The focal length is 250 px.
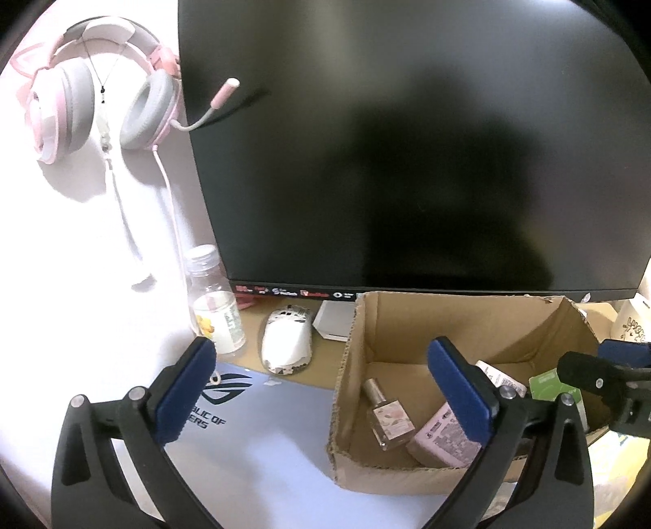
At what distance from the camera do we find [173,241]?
0.319m

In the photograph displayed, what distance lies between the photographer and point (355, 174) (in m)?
0.181

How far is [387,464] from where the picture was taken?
0.162 meters

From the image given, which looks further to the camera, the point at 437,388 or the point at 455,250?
the point at 437,388

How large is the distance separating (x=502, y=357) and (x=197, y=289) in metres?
0.366

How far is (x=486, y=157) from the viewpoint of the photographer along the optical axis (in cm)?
14.7

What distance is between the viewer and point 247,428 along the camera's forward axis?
0.685 feet

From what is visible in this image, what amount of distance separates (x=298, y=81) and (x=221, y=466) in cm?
33.4

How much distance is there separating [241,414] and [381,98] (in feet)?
1.030

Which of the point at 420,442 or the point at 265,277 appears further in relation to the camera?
the point at 265,277

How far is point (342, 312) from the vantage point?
296mm

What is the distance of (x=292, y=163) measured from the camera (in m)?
0.186

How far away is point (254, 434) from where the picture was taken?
0.202m

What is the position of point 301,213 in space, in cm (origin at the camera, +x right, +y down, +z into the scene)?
(-1.7, -4.6, 20.9)

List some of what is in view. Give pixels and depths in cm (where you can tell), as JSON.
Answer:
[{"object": "small perfume bottle", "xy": [387, 414], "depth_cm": 18.8}, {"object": "open cardboard box", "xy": [357, 326]}, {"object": "clear bottle", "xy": [215, 309]}, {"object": "pink box", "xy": [443, 439], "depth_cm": 14.2}, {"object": "black monitor", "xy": [407, 142], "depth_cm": 15.9}, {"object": "white mouse", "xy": [287, 339], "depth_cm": 28.6}]

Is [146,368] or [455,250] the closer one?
[455,250]

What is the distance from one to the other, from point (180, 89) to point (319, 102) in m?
0.165

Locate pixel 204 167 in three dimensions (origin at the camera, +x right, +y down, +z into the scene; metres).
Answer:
(-0.109, -0.092, 0.202)
